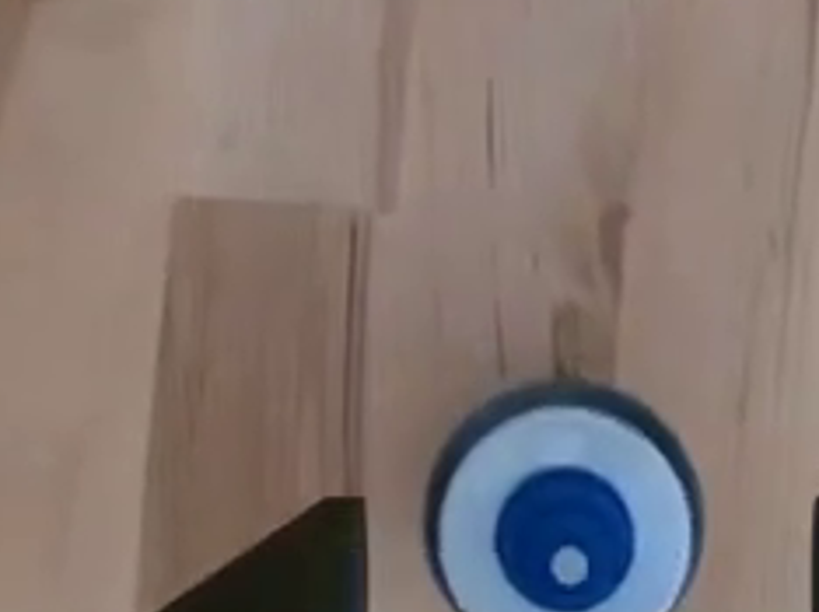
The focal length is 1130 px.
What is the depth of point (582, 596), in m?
0.11
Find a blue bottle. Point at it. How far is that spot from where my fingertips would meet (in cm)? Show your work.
Where the fingertips would meet: pixel (603, 540), depth ≈ 10.9 cm
Blue bottle: pixel (561, 526), depth ≈ 11.5 cm
Forward = object depth - fingertip depth = 11.5 - 10.9 = 0.6 cm
Right of the fingertips ≈ -0.4 cm
Down from the fingertips ≈ 0.0 cm
Distance = √(forward² + right² + down²) = √(0.6² + (-0.4)² + 0.0²) = 0.7 cm
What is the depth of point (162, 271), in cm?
21.8
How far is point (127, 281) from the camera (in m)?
0.22
